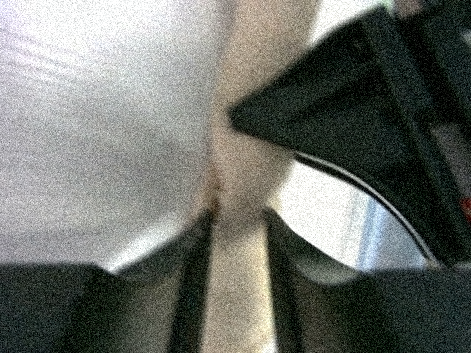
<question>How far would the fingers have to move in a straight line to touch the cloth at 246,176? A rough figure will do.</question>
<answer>0.02 metres</answer>
